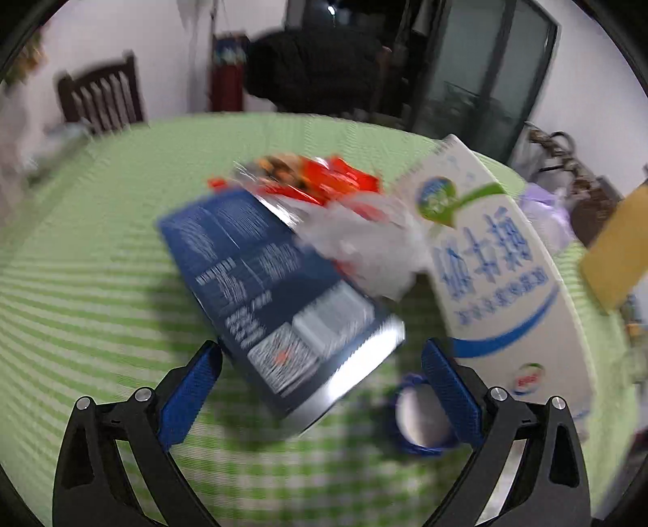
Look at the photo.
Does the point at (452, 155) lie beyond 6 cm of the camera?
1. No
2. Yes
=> 2. Yes
